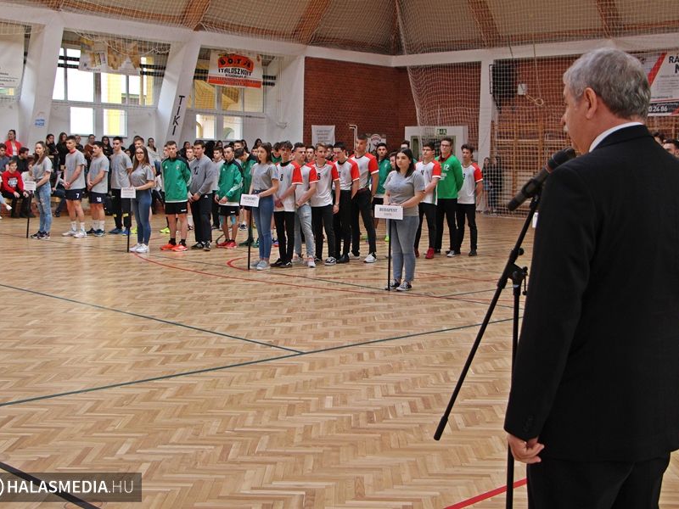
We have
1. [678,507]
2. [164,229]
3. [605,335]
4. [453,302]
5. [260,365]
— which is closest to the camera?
[605,335]

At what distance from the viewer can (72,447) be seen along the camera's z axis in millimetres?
4323

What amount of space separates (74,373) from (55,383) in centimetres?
25

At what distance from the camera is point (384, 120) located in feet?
89.6

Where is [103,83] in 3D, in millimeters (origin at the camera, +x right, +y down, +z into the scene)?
(-6926, -5012, 23940)

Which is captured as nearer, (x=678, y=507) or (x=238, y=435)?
(x=678, y=507)

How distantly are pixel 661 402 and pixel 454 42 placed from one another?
23.6 meters

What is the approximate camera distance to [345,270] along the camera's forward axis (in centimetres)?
1188

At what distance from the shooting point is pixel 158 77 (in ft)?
79.7

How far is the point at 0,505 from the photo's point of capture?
3.58m

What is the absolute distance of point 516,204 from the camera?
10.3 feet

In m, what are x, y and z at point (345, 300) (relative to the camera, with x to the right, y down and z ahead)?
(0.07, 0.52, 9.20)

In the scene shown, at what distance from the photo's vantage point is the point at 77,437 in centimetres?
450

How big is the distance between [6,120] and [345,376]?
62.3 ft

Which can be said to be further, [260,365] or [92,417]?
[260,365]

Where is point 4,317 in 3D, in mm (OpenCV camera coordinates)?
(-3228, 610, 7895)

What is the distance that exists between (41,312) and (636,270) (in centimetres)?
728

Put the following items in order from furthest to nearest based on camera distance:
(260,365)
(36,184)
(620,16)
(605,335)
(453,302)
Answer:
(620,16) → (36,184) → (453,302) → (260,365) → (605,335)

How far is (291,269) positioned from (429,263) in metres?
2.37

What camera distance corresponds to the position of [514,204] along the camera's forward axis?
3.14 metres

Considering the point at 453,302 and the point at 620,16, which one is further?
the point at 620,16

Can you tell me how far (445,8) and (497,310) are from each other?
1707cm

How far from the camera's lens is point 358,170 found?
12.6m
